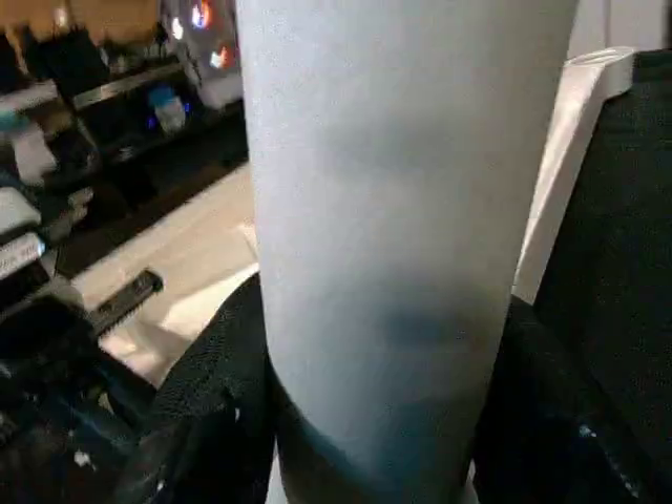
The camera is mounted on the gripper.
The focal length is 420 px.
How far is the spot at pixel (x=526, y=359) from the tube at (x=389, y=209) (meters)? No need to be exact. 0.04 meters
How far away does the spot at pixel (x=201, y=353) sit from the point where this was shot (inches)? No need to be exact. 3 inches
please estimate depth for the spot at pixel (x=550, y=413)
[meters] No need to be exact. 0.07 meters
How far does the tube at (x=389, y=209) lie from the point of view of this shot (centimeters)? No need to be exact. 6 centimeters
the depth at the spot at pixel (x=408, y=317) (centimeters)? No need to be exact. 6 centimeters
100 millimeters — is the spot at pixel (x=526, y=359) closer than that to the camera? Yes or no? yes
